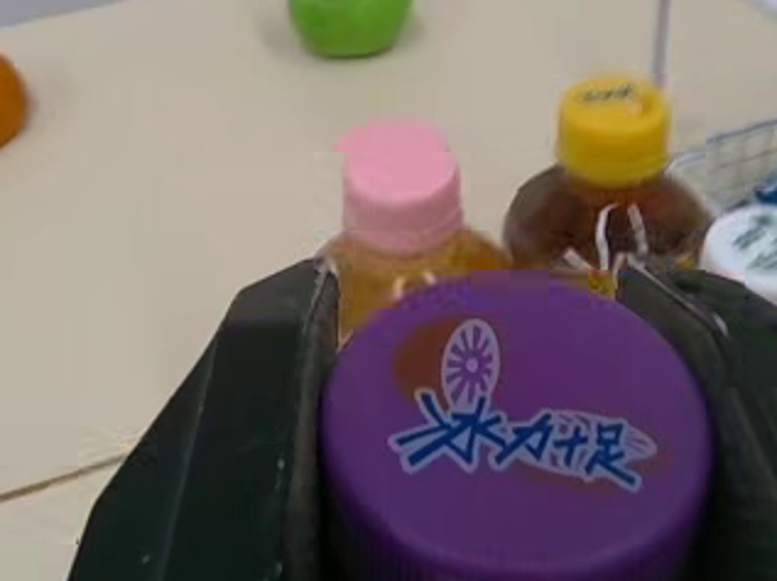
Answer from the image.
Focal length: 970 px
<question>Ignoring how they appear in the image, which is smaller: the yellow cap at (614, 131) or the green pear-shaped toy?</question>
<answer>The yellow cap.</answer>
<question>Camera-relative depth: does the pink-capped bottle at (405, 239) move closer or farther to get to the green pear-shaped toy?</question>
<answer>Farther.</answer>
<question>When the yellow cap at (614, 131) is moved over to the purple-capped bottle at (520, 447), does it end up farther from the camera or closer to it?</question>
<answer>Closer.</answer>
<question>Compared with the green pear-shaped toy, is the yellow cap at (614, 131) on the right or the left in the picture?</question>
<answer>Right.</answer>
